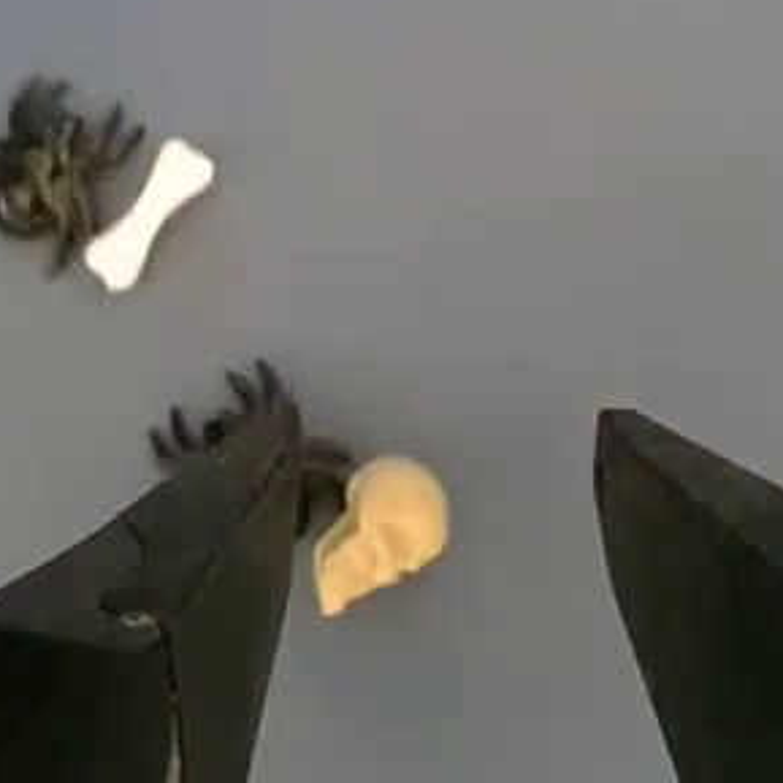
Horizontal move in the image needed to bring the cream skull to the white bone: left.
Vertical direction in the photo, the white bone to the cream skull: down.
